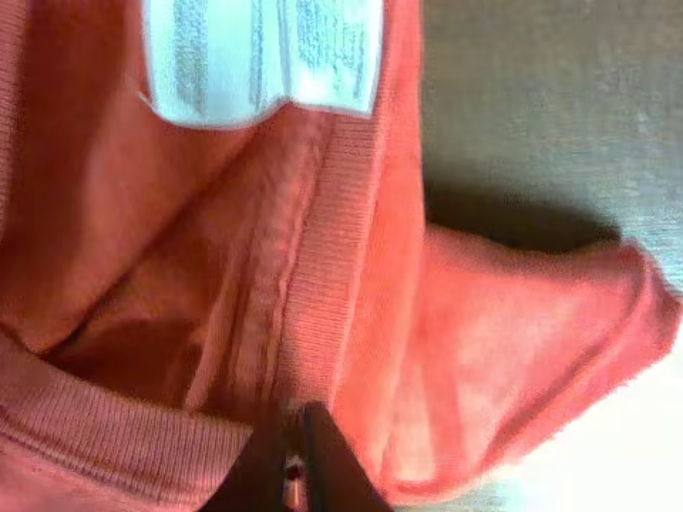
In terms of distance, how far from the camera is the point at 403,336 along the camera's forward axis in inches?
5.33

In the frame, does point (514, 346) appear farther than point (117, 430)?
Yes

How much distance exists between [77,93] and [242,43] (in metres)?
0.048

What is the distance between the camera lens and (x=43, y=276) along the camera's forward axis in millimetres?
122

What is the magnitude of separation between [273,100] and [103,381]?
9.0 centimetres

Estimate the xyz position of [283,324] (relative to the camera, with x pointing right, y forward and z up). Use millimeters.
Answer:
(-14, 114, -17)

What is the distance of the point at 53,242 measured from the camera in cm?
12.1

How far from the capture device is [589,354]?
0.140 meters

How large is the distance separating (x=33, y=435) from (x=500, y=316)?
13.3cm

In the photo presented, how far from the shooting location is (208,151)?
12.0cm

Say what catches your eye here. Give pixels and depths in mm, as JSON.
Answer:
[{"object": "white label", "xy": [263, 57], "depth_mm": 113}]

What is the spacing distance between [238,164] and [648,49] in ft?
0.363

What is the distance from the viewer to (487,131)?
135 millimetres

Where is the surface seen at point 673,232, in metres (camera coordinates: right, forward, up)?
(0.095, 0.142, 0.007)

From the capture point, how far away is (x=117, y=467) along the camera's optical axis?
0.370ft

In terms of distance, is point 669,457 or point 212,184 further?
point 669,457

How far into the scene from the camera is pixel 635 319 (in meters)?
0.140
